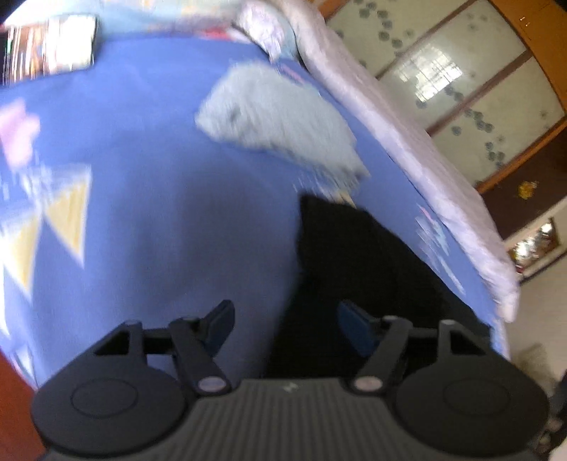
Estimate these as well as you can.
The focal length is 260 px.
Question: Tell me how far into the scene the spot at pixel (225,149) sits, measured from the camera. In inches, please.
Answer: 11.5 in

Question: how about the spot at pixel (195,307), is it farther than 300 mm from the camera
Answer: no

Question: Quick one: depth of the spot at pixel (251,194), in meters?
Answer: 0.282 m

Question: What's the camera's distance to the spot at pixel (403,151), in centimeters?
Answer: 80.2 cm

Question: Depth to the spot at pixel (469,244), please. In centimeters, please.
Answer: 87.9 cm

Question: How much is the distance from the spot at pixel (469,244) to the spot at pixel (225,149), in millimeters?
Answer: 987 mm

